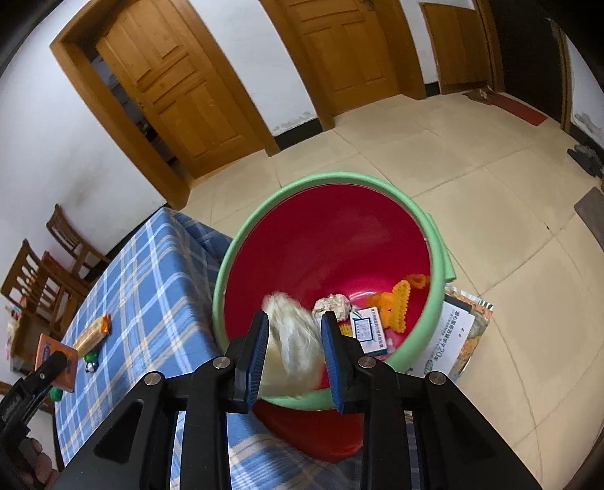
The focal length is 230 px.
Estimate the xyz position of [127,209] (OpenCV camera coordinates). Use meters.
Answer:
(-1.464, -0.414, 1.592)

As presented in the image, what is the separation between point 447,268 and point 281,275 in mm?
240

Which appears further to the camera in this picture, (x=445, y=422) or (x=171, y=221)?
(x=171, y=221)

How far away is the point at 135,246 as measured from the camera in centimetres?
36.3

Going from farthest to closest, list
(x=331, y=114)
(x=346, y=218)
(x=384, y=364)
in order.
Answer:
(x=331, y=114) → (x=346, y=218) → (x=384, y=364)

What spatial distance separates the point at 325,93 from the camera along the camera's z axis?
4.894 ft

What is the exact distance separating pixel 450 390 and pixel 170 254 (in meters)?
0.32

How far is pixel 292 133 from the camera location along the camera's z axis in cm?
151.5

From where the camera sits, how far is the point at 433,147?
3.341ft

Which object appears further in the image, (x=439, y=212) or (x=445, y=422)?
(x=439, y=212)

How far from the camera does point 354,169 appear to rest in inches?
45.13

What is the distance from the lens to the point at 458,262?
649 mm

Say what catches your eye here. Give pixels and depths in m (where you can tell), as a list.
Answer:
- small white box (368, 330): 0.353 m
- crumpled clear plastic bag (293, 339)
- printed flat pack (453, 339): 0.310 m
- paper wad (332, 303): 0.408 m

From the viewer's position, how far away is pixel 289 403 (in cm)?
14.7

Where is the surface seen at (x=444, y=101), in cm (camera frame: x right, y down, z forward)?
(120.5, -127.6, 128.4)

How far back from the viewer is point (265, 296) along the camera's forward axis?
1.105ft

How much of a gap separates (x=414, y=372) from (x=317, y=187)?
1.054 feet

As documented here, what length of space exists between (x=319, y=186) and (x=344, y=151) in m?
1.19
